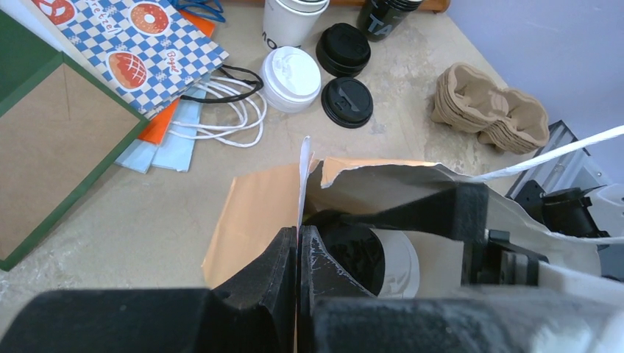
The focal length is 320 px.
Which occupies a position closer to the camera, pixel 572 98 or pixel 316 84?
pixel 316 84

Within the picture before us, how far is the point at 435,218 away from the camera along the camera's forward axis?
5.28 inches

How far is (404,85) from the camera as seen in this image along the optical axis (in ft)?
1.897

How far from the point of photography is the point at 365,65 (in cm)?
52.7

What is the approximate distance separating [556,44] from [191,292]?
0.804 metres

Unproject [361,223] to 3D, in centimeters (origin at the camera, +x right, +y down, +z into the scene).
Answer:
(2.8, 2.8, 20.1)

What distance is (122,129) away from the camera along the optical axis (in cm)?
35.5

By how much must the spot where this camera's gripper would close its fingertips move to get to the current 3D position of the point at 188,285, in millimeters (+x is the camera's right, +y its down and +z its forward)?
(-144, 100, 222)

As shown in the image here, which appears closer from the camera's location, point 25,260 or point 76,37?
point 25,260

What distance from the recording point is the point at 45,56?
0.348 meters

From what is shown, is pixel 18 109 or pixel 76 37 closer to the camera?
pixel 18 109

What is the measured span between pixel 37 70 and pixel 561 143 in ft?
2.954

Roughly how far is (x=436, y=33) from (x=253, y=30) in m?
0.387

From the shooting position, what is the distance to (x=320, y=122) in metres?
0.495

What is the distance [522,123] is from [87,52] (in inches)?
26.98

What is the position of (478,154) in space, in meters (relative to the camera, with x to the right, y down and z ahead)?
(0.304, -0.048, 0.590)

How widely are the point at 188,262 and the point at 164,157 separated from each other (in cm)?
13.4

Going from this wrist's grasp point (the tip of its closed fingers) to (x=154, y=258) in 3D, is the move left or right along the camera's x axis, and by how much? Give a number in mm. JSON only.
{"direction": "left", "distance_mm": 181}

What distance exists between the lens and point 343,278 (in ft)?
0.281

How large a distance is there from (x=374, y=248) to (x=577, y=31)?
2.097ft

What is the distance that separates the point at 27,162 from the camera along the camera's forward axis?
31.7 centimetres

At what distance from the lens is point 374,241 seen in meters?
0.246

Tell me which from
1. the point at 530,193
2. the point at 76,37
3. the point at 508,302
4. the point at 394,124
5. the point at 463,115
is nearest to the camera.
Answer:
the point at 508,302

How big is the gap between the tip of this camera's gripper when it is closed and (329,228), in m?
0.084

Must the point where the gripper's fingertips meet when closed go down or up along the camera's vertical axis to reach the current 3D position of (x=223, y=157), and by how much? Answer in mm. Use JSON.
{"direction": "up", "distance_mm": 55}

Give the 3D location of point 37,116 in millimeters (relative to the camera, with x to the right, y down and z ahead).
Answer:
(-284, -64, 318)

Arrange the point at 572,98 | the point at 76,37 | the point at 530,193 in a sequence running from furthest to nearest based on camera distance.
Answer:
the point at 572,98, the point at 530,193, the point at 76,37
